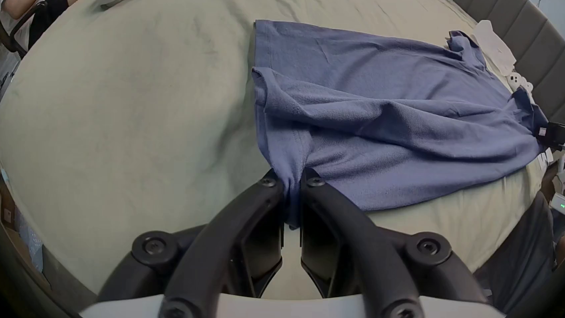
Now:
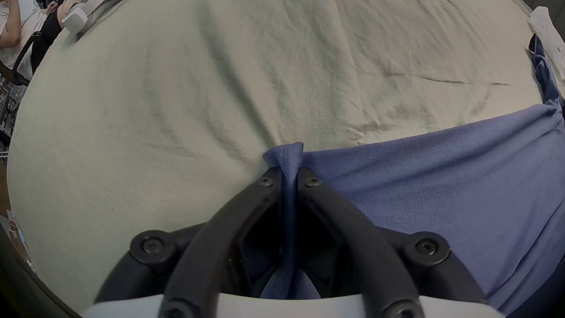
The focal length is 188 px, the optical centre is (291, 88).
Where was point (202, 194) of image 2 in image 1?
[240, 73]
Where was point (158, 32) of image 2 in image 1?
[198, 10]
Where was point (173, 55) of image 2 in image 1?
[215, 22]
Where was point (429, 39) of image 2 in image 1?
[359, 29]
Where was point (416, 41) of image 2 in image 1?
[350, 29]
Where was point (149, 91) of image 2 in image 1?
[201, 36]
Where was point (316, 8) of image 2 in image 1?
[296, 10]
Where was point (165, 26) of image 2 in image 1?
[203, 7]
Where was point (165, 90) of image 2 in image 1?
[214, 35]
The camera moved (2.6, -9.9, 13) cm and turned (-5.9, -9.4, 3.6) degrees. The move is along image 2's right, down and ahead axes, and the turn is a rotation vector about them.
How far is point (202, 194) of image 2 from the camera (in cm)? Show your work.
In image 1: (240, 73)
Lens distortion: too large to triangulate
Depth by eye ≈ 9.0 cm
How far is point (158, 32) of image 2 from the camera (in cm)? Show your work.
In image 1: (198, 10)
Lens distortion: too large to triangulate
Depth by eye ≈ 17.7 cm
